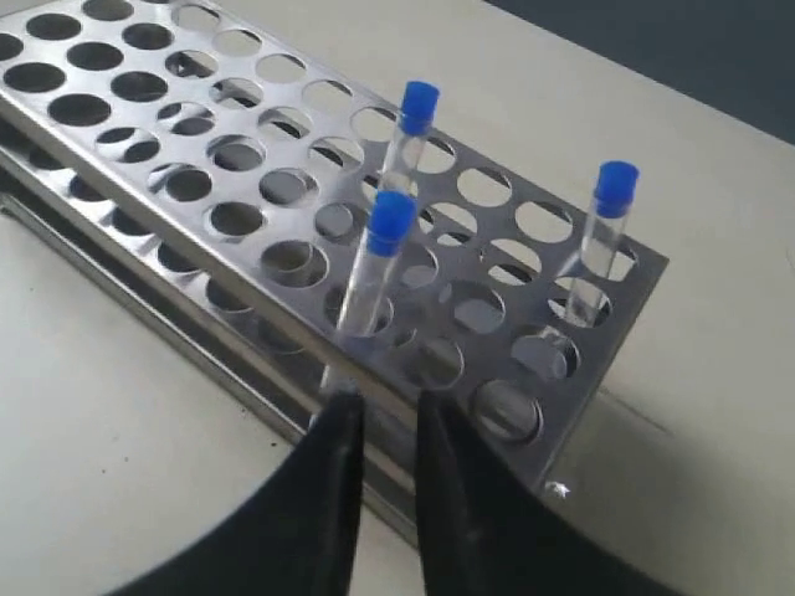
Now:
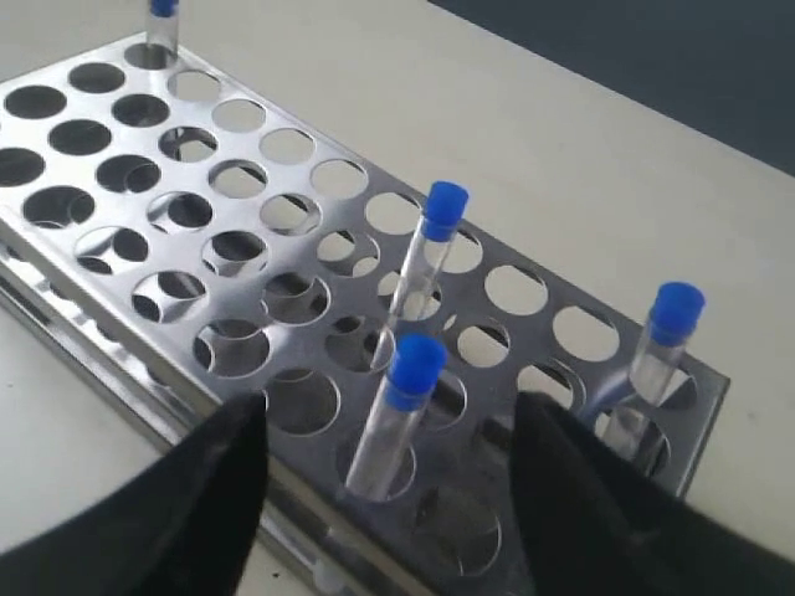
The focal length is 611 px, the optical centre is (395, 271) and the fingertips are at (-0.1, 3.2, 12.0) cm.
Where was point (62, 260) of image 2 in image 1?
[84, 150]
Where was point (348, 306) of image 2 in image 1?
[336, 196]
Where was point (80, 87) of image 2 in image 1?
[92, 16]
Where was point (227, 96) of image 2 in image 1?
[226, 27]
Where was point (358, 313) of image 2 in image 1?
[345, 201]
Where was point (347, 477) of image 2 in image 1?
[337, 321]
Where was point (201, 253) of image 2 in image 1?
[206, 150]
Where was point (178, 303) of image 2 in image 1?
[186, 188]
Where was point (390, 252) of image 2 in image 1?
[373, 156]
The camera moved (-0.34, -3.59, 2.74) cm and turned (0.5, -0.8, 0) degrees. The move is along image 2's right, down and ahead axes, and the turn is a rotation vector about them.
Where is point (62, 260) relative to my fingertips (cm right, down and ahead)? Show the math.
Same point in image 1: (84, 150)
Lens distortion: small
With the camera's turn undone = (84, 150) rotated by (-0.5, 0.8, 0) degrees = (95, 156)
Shift in y = 156 - 260 = -104 px
Pixels from centre = 156 - 271 = -115 px
Depth = (focal length * move down - pixels from centre * move ahead) / shift = (611 * (-3.59) - (-115) * 2.74) / (-104) = (-2193.49 - (-315.1)) / (-104) = -1878.39 / (-104) = 18.1 cm
Right of the camera = (x - centre x) * depth / focal length = (62 - 395) * 18.1 / 611 = -9.9 cm
Down from the camera = (y - centre y) * depth / focal length = (260 - 271) * 18.1 / 611 = -0.3 cm
From the fingertips = (right, down, depth) - fingertips = (-9.9, -0.3, 18.1) - (-0.1, 3.2, 12.0) = (-9.8, -3.5, 6.1) cm
Would closing now pinch that exact spot? no
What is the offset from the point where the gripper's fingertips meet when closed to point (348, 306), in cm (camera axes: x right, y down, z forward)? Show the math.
Same point in image 1: (336, 196)
Lens distortion: small
With the camera's turn undone = (336, 196) rotated by (-0.5, 0.8, 0) degrees = (345, 201)
Shift in y = 201 - 306 = -105 px
Pixels from centre = 201 - 271 = -70 px
Depth = (focal length * move down - pixels from centre * move ahead) / shift = (611 * (-3.59) - (-70) * 2.74) / (-105) = (-2193.49 - (-191.8)) / (-105) = -2001.69 / (-105) = 19.1 cm
Right of the camera = (x - centre x) * depth / focal length = (348 - 395) * 19.1 / 611 = -1.5 cm
Down from the camera = (y - centre y) * depth / focal length = (306 - 271) * 19.1 / 611 = 1.1 cm
From the fingertips = (right, down, depth) - fingertips = (-1.5, 1.1, 19.1) - (-0.1, 3.2, 12.0) = (-1.4, -2.1, 7.1) cm
Would closing now pinch that exact spot? no
